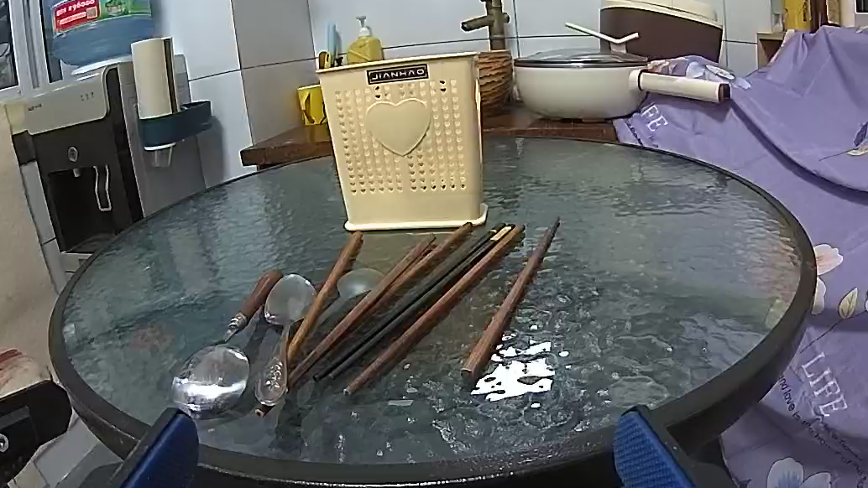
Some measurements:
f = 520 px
width check, the cream perforated plastic utensil holder vs 30 centimetres: is it wider
Options: No | Yes
No

How far from the smaller steel spoon at (284, 306) is the chopsticks at (419, 298)?
Options: 25.0 centimetres | 9.1 centimetres | 5.5 centimetres | 15.1 centimetres
9.1 centimetres

